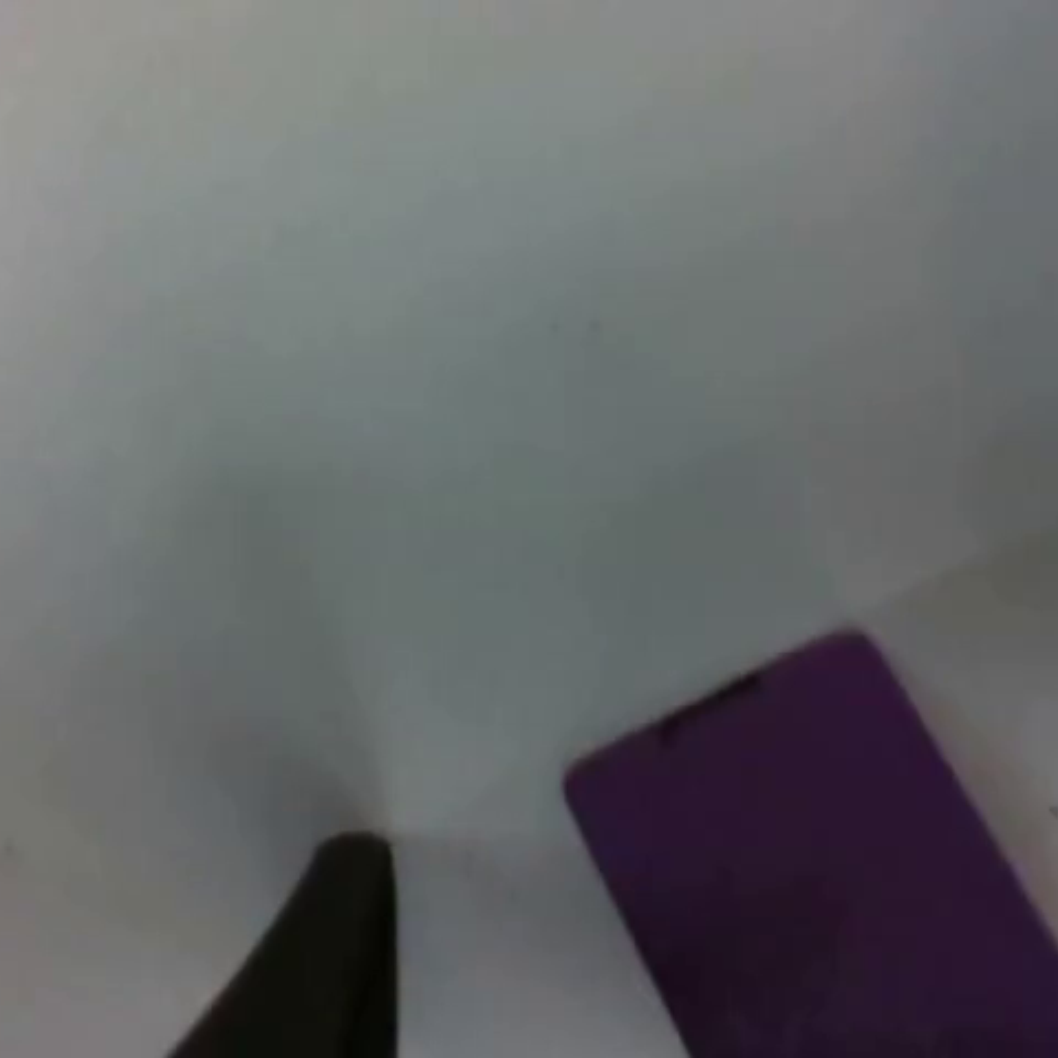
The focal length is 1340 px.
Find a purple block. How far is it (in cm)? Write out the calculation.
Location: (812, 862)
Edge pixels: (668, 1006), (994, 835)
Apparent size = √((994 - 668)² + (1006 - 835)²) = 368 px
Physical size ≈ 3.0 cm
Depth = focal length × physical size / apparent size = 1340 × 3.0 / 368 = 10.9 cm
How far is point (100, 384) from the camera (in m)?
0.10
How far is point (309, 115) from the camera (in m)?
0.10
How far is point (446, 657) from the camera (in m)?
0.12
